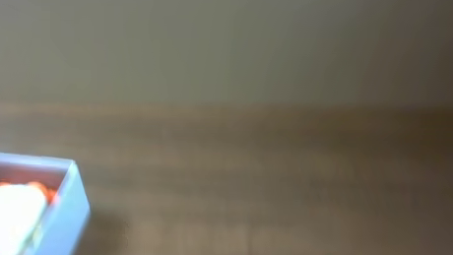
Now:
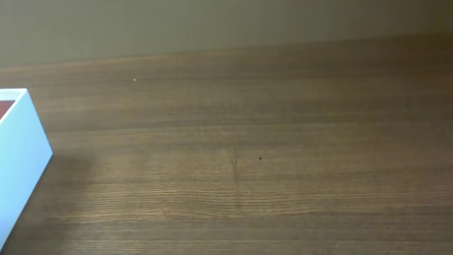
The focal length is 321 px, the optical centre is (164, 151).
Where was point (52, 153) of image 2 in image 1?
[90, 210]
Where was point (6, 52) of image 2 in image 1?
[47, 91]
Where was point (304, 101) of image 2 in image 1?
[318, 179]
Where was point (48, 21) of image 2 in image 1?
[89, 69]
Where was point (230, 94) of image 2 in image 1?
[251, 161]
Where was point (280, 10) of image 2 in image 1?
[304, 79]
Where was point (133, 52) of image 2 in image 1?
[164, 101]
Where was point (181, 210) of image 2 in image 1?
out of view
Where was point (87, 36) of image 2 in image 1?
[123, 85]
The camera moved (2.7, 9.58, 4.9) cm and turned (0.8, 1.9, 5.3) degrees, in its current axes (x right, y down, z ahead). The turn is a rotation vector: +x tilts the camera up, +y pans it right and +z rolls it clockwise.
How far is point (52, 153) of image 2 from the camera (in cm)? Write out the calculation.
Same point in image 1: (90, 210)
Lens distortion: small
Corrected for the turn = (90, 210) rotated by (-0.8, -1.9, -5.3) degrees = (85, 222)
Disparity in y = 222 - 153 = 69 px
Pixels from centre = 222 - 151 = 71 px
Depth = (focal length * move down - pixels from centre * move ahead) / disparity = (321 * 9.58 - 71 * 4.9) / 69 = (3075.18 - 347.9) / 69 = 2727.28 / 69 = 39.5 cm
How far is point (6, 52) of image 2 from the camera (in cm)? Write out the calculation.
Same point in image 1: (47, 91)
Lens distortion: small
Corrected for the turn = (47, 91) rotated by (-0.8, -1.9, -5.3) degrees = (30, 107)
Disparity in y = 107 - 52 = 55 px
Pixels from centre = 107 - 151 = -44 px
Depth = (focal length * move down - pixels from centre * move ahead) / disparity = (321 * 9.58 - (-44) * 4.9) / 55 = (3075.18 - (-215.6)) / 55 = 3290.78 / 55 = 59.8 cm
